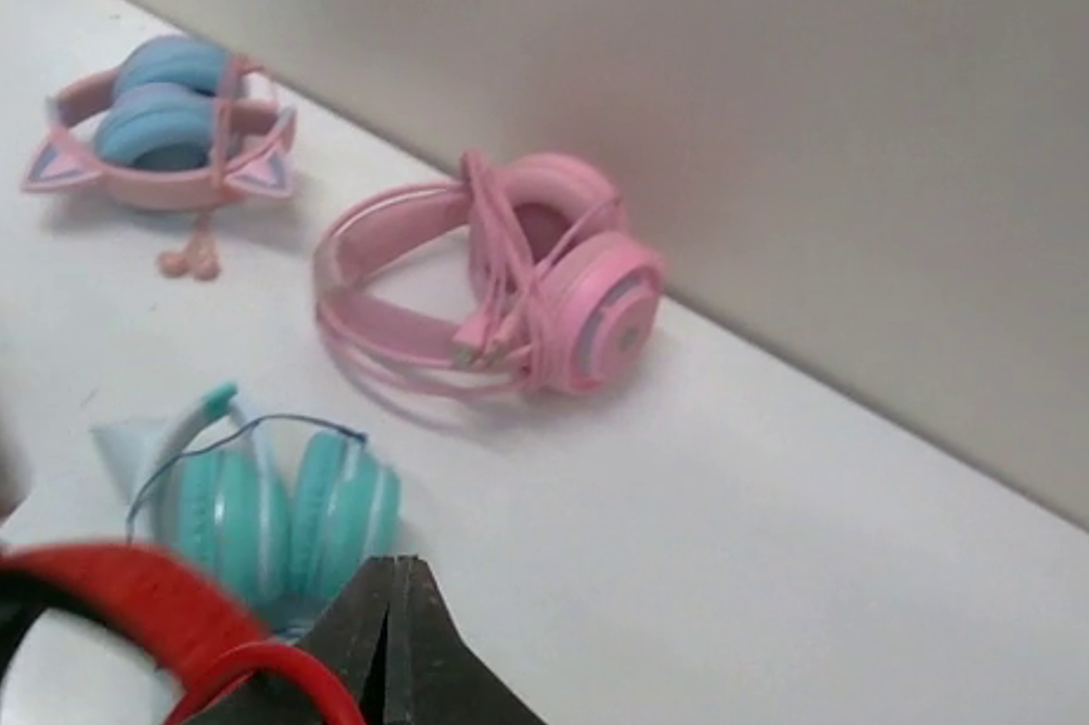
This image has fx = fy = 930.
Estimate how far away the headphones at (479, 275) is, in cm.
57.6
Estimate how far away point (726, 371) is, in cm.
65.2
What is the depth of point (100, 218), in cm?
62.8
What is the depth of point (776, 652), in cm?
54.3
